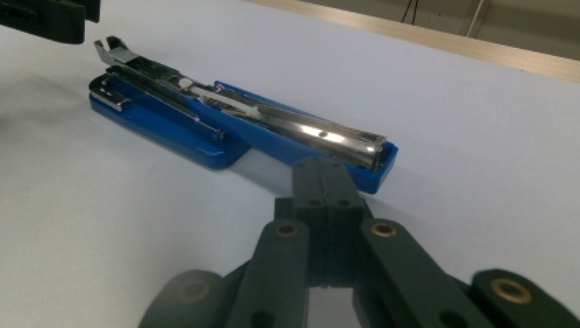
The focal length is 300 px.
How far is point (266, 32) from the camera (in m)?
0.306
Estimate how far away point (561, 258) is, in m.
0.129
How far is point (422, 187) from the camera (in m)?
0.159
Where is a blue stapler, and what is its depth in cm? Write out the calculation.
Location: (209, 120)
Edges: (220, 167), (248, 91)
Size in the image = √((248 - 220)² + (167 - 91)²) = 81 px
Real size ≈ 4.5 cm
Depth = focal length × real size / size in the image = 300 × 4.5 / 81 = 16.7 cm
